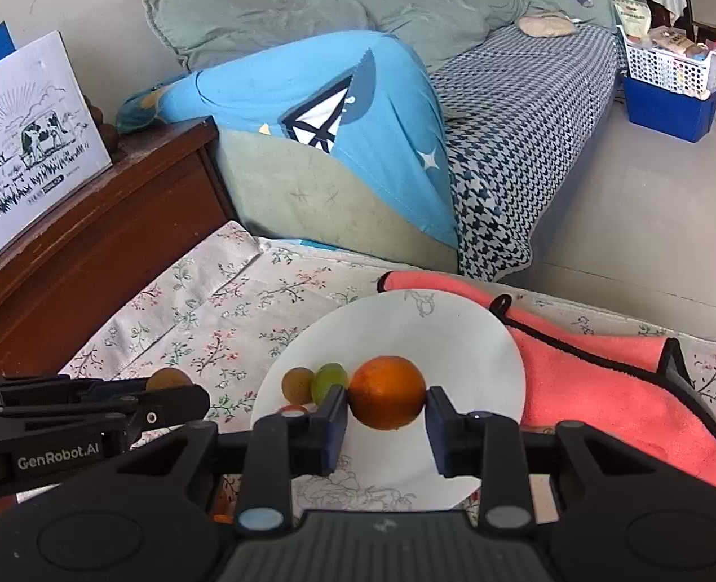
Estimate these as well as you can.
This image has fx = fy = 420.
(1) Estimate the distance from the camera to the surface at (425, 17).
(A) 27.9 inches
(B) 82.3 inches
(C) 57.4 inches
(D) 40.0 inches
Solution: (D) 40.0 inches
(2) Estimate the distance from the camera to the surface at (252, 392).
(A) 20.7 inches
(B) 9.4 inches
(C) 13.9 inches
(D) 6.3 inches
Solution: (C) 13.9 inches
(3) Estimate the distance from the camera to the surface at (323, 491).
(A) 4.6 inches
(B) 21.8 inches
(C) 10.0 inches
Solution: (C) 10.0 inches
